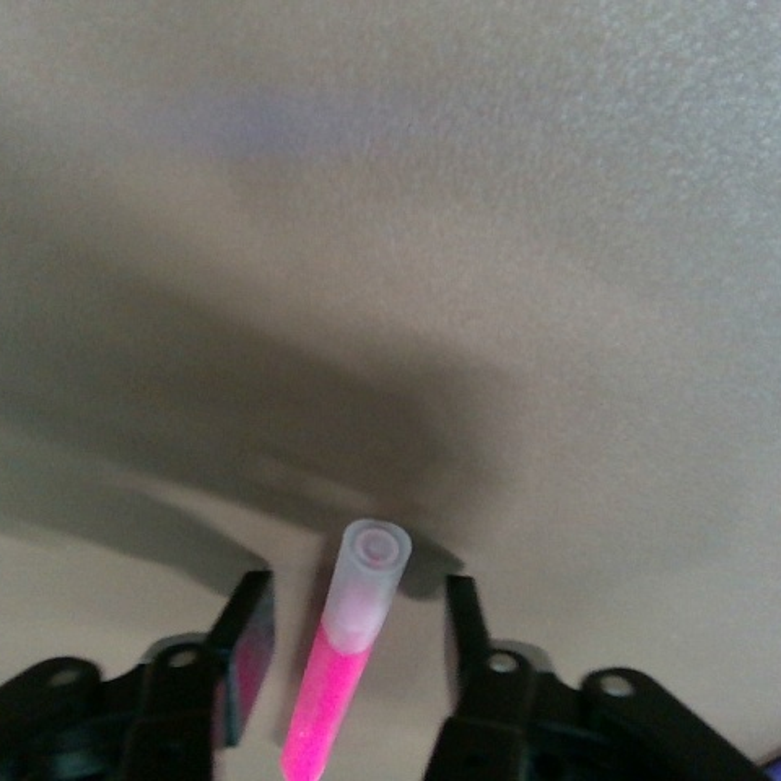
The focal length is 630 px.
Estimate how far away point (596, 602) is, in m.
0.16
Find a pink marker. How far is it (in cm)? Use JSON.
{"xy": [376, 545], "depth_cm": 14.2}
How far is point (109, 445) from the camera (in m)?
0.13
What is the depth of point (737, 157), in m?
0.09
